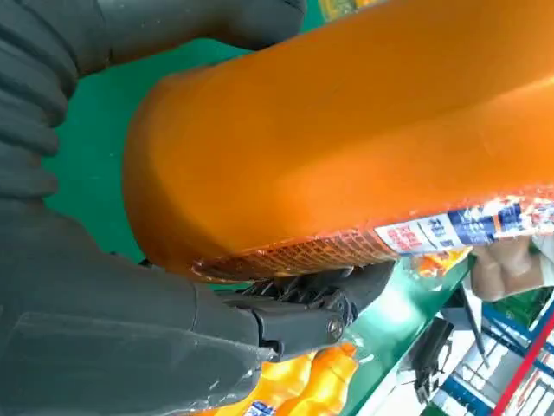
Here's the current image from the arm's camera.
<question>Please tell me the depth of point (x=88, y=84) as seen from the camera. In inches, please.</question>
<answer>8.5 inches.</answer>
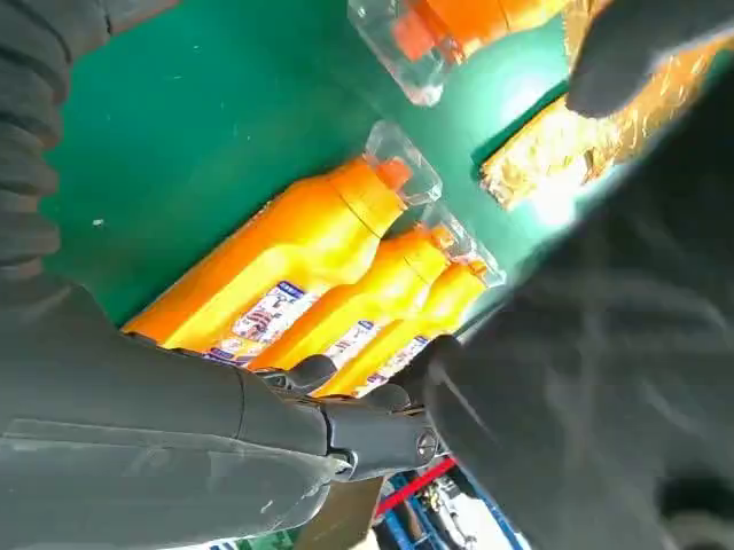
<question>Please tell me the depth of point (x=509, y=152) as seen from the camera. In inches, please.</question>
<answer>17.1 inches.</answer>
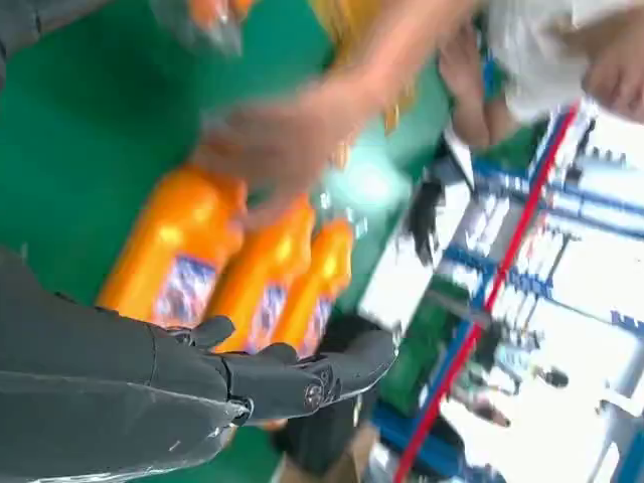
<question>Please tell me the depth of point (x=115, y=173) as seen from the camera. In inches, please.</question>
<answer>12.1 inches.</answer>
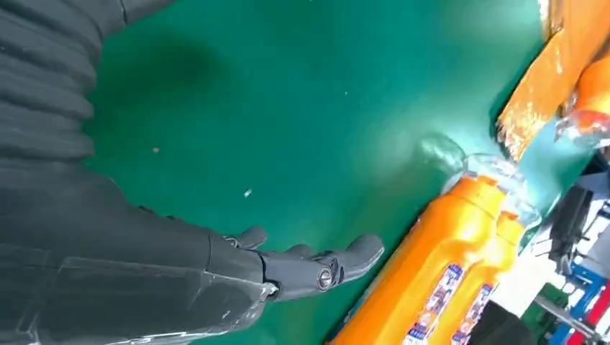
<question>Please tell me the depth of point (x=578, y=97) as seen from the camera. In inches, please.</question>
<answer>16.9 inches.</answer>
